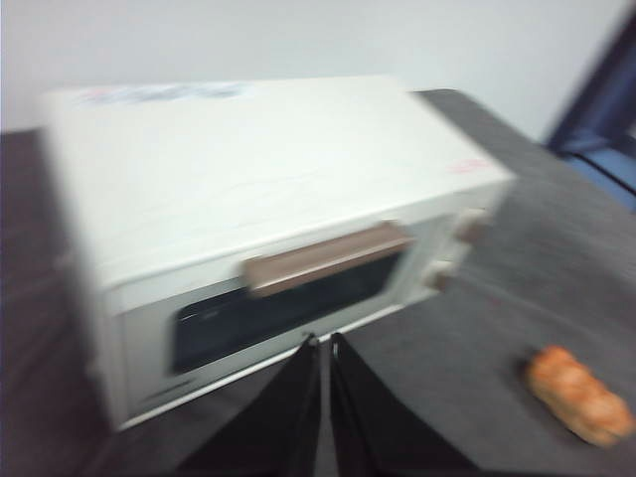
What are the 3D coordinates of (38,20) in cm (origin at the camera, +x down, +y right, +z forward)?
(-26.9, -35.2, 55.3)

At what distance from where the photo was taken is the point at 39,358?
1.360 feet

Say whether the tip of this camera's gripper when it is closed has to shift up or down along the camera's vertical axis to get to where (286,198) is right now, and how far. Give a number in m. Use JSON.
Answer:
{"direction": "up", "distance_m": 0.060}

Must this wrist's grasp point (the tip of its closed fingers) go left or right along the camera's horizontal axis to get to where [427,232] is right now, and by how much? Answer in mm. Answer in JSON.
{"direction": "right", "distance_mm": 94}

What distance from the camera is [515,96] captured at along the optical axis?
4.363 ft

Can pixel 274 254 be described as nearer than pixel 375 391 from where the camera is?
No

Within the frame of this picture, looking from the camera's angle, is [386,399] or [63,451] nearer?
[386,399]

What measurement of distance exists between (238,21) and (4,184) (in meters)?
0.398

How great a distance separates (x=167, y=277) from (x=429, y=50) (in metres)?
0.902

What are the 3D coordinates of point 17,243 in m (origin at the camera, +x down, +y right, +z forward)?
(0.005, -0.340, 0.501)

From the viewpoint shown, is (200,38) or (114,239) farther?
(200,38)

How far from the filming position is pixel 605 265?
0.726m

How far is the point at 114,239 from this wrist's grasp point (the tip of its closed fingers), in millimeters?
194

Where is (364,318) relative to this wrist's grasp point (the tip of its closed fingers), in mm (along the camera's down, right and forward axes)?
(57, 41, 369)

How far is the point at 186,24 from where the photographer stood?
654 millimetres

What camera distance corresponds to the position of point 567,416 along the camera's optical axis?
478 millimetres

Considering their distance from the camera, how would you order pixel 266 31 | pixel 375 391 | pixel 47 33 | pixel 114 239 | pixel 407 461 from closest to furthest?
pixel 407 461 < pixel 375 391 < pixel 114 239 < pixel 47 33 < pixel 266 31

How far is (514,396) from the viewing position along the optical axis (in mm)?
504

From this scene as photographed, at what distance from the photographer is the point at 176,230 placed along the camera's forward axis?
0.283m

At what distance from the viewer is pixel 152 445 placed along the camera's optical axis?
0.382 meters

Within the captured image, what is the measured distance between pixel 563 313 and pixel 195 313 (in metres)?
0.521

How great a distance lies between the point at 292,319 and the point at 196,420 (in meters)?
0.125

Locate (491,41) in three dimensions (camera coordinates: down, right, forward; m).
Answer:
(-0.474, 0.397, 1.085)

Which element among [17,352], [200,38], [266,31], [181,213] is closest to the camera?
[181,213]

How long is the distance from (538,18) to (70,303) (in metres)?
1.192

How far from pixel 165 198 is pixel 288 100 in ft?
0.627

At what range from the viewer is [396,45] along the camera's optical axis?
91.9 centimetres
